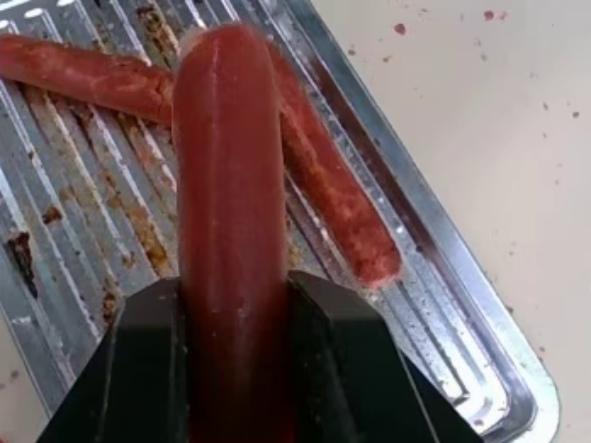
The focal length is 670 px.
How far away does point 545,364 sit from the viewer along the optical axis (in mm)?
212

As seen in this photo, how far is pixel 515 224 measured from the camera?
226 millimetres

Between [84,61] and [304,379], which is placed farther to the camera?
[84,61]

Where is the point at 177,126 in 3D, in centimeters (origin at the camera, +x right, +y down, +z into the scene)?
(-1.7, -1.4, 9.5)

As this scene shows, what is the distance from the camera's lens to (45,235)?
0.621ft

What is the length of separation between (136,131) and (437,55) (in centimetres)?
10.9

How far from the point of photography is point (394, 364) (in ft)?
0.237

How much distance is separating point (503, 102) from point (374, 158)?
54 millimetres

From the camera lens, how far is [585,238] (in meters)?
0.229

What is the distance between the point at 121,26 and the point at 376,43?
3.44 inches

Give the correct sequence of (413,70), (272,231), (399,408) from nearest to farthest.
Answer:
(399,408), (272,231), (413,70)

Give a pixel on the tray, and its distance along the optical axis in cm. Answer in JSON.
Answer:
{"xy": [489, 364], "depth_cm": 20.7}

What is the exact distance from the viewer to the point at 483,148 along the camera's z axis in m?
0.233

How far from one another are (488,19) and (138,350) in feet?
0.712

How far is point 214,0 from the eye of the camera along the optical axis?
0.227 m

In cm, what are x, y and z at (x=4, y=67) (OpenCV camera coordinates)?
(-8.8, -4.7, 19.6)

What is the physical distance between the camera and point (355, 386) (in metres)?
0.068

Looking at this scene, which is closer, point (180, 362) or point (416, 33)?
point (180, 362)
